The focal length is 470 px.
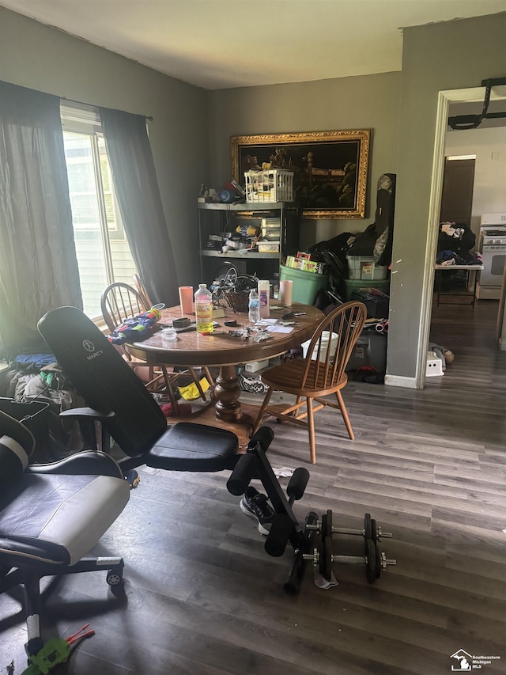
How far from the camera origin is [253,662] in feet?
4.93

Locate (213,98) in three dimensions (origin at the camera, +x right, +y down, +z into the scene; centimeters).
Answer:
(-40, -239, 468)

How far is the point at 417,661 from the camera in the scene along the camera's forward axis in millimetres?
1494

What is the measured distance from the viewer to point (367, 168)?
169 inches

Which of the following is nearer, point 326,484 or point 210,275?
point 326,484

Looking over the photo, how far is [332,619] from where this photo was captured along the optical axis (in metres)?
1.65

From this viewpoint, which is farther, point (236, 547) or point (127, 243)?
point (127, 243)

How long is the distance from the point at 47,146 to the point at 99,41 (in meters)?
0.94

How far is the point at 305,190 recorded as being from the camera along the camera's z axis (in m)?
4.53

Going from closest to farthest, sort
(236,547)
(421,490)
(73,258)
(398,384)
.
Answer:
1. (236,547)
2. (421,490)
3. (73,258)
4. (398,384)

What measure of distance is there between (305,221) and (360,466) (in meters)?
2.74

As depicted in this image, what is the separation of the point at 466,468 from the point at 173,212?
10.6 ft

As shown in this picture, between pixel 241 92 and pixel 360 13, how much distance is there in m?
1.97

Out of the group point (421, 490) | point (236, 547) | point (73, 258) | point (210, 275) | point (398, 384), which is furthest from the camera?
point (210, 275)

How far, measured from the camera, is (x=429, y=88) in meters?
3.14

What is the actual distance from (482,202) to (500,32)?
16.0ft

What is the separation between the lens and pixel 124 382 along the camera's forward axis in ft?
6.93

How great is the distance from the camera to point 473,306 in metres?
6.44

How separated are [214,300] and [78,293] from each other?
93cm

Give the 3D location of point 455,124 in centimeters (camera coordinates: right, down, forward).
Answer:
(148, -156, 343)

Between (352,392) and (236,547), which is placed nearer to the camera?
(236,547)

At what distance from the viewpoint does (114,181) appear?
3.54m

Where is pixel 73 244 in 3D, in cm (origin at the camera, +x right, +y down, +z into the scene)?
(-120, -63, 314)
